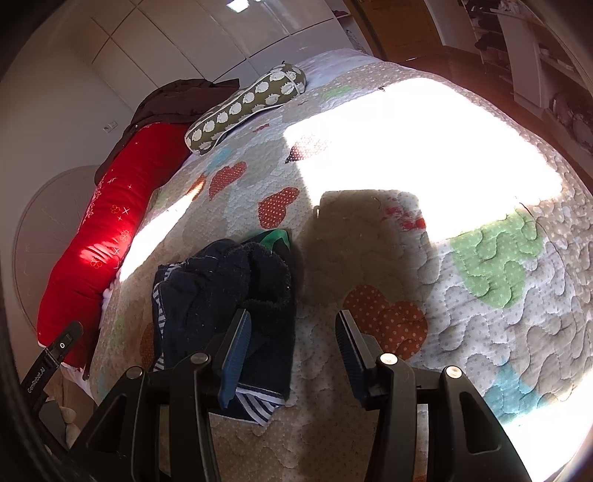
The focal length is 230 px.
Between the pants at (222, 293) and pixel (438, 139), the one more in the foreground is the pants at (222, 293).
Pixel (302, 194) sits 24.3 cm from the camera.
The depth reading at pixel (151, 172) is 64.2 cm.
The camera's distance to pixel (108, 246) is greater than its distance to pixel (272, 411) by 37.2 cm.
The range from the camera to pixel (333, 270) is 17.1 cm.
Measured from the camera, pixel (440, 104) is 19.4 cm away.
